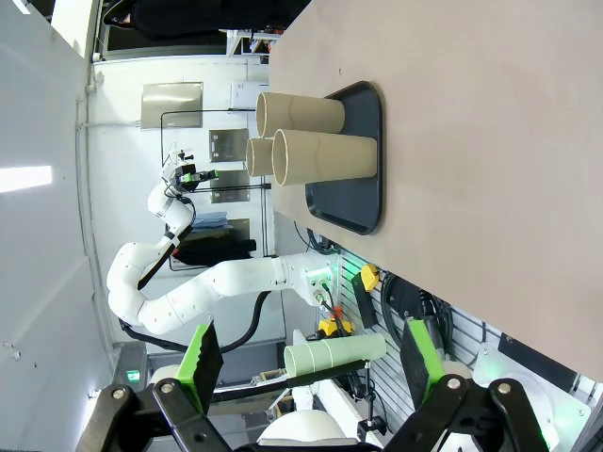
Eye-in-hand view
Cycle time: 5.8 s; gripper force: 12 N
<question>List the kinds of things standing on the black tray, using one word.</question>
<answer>Cups</answer>
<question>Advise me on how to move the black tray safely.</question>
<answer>Keep it level and lift it slowly so that nothing on it tips over.</answer>
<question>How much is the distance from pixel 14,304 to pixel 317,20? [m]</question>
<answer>2.7 m</answer>
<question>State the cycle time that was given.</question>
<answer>5.8 s</answer>
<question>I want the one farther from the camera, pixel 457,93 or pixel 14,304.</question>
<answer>pixel 14,304</answer>
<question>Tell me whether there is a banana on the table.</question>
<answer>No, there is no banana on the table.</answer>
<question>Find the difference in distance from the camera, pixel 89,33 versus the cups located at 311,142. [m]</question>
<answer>2.6 m</answer>
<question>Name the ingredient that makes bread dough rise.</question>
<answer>Yeast</answer>
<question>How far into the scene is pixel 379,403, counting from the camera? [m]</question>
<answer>0.8 m</answer>
